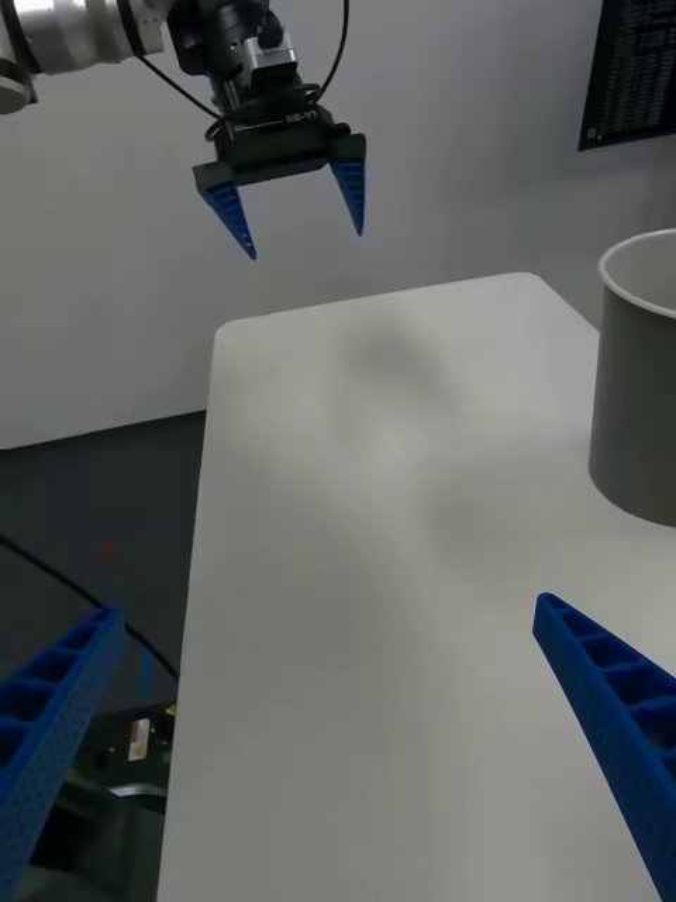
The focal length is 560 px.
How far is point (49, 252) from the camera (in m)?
1.715
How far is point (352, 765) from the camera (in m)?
0.408
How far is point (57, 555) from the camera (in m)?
1.771
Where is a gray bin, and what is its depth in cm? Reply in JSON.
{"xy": [640, 381], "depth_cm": 47.0}
